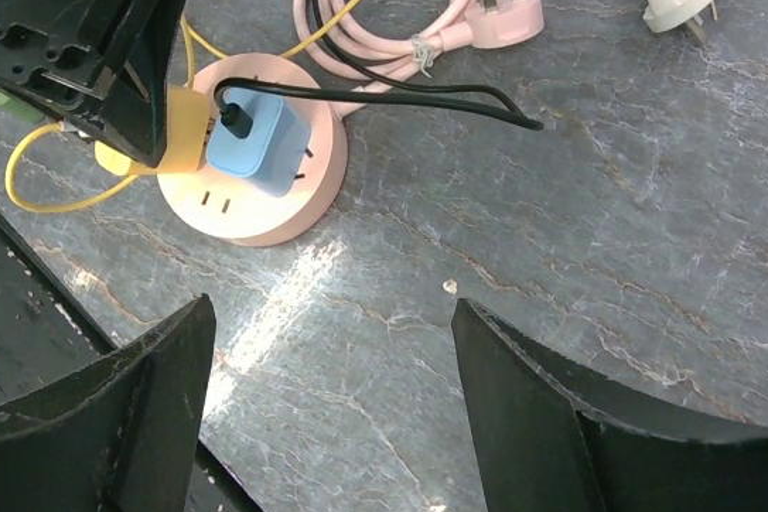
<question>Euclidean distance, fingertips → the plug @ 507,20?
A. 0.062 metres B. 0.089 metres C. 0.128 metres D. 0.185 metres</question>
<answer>D. 0.185 metres</answer>
